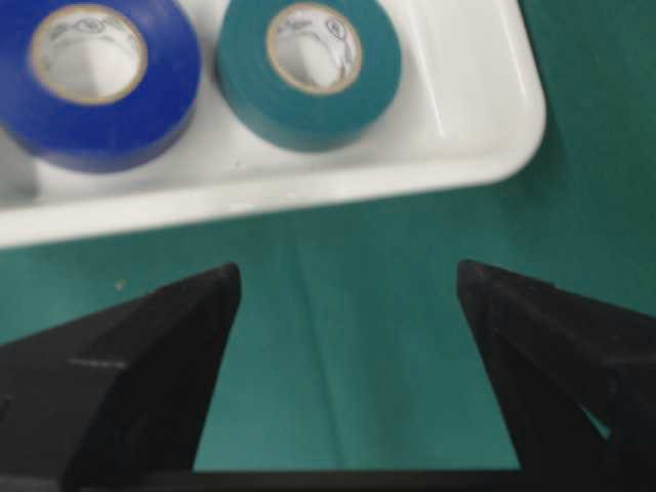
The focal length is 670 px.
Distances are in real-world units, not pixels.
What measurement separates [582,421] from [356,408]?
13.9 cm

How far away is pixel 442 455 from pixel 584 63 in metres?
0.194

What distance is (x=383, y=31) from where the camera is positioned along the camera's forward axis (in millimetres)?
265

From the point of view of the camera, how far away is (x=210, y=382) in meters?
0.132

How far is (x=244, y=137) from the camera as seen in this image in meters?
0.261

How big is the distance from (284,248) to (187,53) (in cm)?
8.0

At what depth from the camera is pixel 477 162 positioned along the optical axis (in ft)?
0.781

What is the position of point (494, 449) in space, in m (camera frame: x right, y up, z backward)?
(0.067, -0.076, -0.263)

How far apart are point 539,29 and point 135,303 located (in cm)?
26.2

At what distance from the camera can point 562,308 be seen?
11.2cm

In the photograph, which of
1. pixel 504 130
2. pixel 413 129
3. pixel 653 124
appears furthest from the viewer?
pixel 653 124

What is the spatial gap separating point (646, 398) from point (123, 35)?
216 millimetres

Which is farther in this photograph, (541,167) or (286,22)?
(541,167)

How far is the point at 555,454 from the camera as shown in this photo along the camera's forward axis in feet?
0.377

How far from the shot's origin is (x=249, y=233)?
0.836 feet

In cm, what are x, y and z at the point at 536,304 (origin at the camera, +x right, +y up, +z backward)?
(3.6, -0.8, -11.4)

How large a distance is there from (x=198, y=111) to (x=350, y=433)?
0.445ft

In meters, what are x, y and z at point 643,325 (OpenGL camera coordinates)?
(0.049, -0.011, -0.101)

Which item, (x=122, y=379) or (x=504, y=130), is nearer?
(x=122, y=379)

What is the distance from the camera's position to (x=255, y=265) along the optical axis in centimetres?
25.3

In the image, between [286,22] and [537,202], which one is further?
[537,202]

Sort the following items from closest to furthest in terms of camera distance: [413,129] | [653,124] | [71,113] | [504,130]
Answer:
[71,113] < [504,130] < [413,129] < [653,124]

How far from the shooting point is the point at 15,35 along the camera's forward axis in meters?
0.225
